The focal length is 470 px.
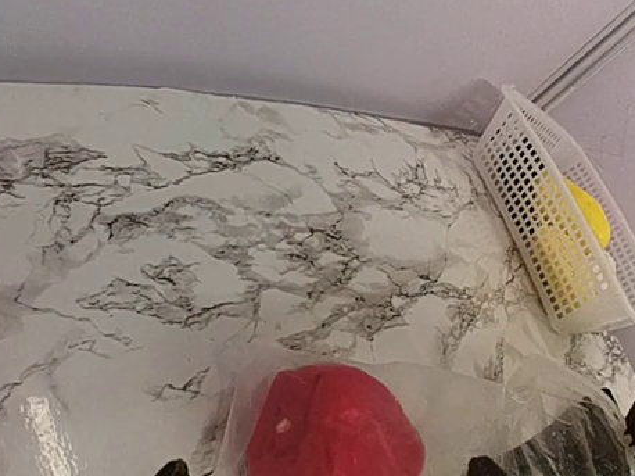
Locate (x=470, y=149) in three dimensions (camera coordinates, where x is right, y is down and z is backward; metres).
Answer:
(0.219, -0.127, -0.639)

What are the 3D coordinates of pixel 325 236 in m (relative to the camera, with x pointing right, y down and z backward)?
(0.006, -0.001, -0.344)

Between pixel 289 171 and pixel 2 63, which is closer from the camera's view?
pixel 2 63

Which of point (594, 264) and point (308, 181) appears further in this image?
point (594, 264)

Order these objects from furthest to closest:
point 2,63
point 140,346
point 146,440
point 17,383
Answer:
point 2,63, point 140,346, point 146,440, point 17,383

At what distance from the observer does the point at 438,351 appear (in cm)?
34.7

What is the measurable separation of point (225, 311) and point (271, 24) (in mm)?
232

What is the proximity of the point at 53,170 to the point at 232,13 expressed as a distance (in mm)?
178

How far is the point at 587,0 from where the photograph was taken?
20.20 inches

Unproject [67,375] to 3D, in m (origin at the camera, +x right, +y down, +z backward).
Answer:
(-0.113, 0.062, -0.185)

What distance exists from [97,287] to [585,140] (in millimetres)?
751

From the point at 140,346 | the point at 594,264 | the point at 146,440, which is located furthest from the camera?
the point at 594,264

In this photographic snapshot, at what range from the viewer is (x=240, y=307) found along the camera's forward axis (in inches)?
10.44

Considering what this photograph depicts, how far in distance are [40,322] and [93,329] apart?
1.04 inches

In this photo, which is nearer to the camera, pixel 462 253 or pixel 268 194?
pixel 268 194

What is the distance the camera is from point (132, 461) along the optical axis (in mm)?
181

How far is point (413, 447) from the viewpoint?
0.216 m

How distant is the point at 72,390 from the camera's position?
183 mm

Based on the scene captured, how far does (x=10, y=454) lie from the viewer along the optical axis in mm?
150

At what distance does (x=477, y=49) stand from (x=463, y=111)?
13.3 cm

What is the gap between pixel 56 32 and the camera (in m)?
0.256

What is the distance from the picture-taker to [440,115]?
62.3cm

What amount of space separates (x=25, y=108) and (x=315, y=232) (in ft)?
0.712
